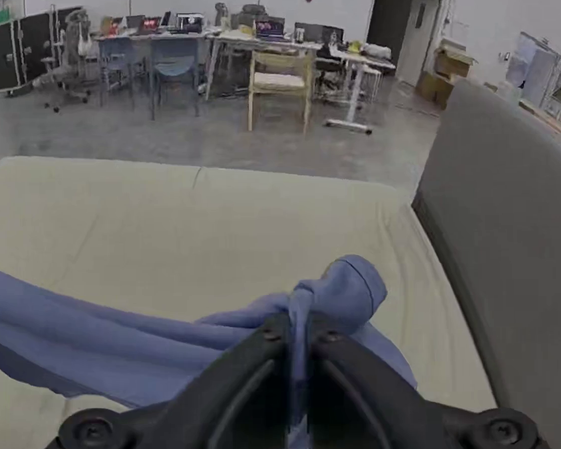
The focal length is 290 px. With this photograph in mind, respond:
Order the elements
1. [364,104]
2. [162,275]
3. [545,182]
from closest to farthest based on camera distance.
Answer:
[545,182] → [162,275] → [364,104]

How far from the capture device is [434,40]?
175.80 inches

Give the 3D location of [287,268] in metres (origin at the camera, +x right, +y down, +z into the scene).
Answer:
(0.017, 0.117, 0.754)

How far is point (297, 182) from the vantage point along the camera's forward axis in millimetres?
1069

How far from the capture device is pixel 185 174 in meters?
1.03

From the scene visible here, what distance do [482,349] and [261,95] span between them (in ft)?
11.54

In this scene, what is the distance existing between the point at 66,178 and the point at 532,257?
1.49 m

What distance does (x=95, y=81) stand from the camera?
3.53 metres

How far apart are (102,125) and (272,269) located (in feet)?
8.64

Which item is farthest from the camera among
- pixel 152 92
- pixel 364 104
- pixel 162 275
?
pixel 364 104

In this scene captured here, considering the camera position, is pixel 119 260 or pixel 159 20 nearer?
pixel 119 260

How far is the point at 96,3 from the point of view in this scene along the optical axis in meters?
3.82

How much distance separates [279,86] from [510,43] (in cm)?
626.0

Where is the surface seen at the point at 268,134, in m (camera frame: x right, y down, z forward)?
(-0.115, -0.817, 2.513)

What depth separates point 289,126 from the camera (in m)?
2.70

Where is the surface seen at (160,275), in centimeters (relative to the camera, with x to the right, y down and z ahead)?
(-30.8, 13.3, 69.1)

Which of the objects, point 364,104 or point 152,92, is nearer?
point 152,92

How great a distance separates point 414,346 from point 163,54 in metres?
2.83

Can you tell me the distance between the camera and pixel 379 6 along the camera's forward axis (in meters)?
4.66

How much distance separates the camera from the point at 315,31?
2.68 m

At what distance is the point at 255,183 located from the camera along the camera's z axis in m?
1.03

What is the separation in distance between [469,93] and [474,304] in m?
0.62

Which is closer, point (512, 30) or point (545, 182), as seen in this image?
point (545, 182)
